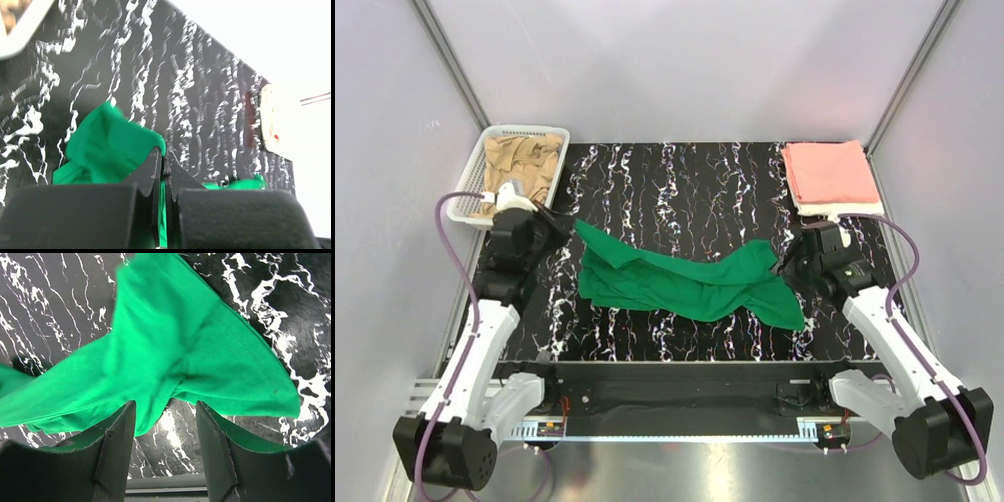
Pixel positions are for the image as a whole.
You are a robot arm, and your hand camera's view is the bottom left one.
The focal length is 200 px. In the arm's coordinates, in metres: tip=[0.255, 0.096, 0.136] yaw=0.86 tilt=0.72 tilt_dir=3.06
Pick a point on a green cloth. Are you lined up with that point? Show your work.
Green cloth: at (170, 346)
Spot straight below the gripper: (210, 368)
Gap right in the picture: about -0.048 m
Gap up in the picture: about 0.026 m
Picture right, in the arm's axes = (cos(yaw), sin(yaw)) = (cos(0.86), sin(0.86)) = (0.652, 0.758)
Picture up, in the arm's axes = (-sin(yaw), cos(yaw)) = (-0.758, 0.652)
Move = gap right * picture right + gap up * picture up = -0.048 * (0.652, 0.758) + 0.026 * (-0.758, 0.652) = (-0.051, -0.019) m
Target = tip + move = (0.255, 0.096) + (-0.051, -0.019) = (0.204, 0.077) m
Length of the move = sqrt((-0.051)^2 + (-0.019)^2) = 0.054 m
Lined up (within 0.02 m)? 0.054 >= 0.02, so no
